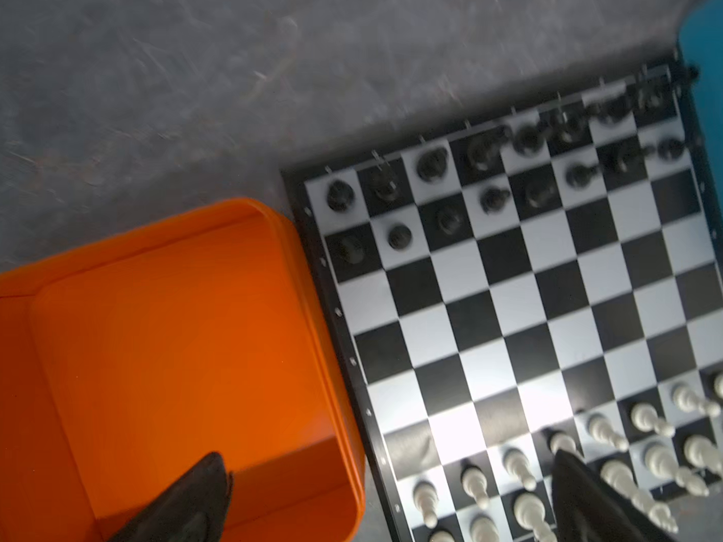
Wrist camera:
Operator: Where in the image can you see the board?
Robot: (530,301)
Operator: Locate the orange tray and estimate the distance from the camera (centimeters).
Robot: (143,331), 23.8 centimeters
